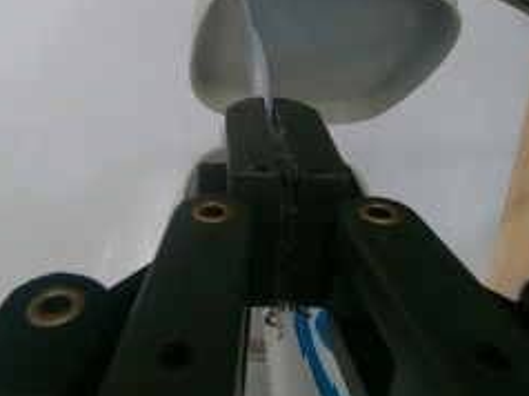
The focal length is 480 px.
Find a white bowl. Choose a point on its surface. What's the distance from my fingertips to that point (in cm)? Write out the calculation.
Where the fingertips would meet: at (278, 159), depth ~ 11.2 cm
White bowl: at (327, 36), depth ~ 14.4 cm
Ahead = object depth - fingertip depth = 14.4 - 11.2 = 3.2 cm
Right of the fingertips ~ 1.8 cm
Down from the fingertips ~ -3.6 cm
Total distance = sqrt(ahead**2 + right**2 + down**2) = sqrt(3.2**2 + 1.8**2 + (-3.6)**2) = 5.1 cm
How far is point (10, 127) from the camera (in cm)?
26.8
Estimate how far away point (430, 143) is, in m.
0.32
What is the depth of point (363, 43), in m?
0.15
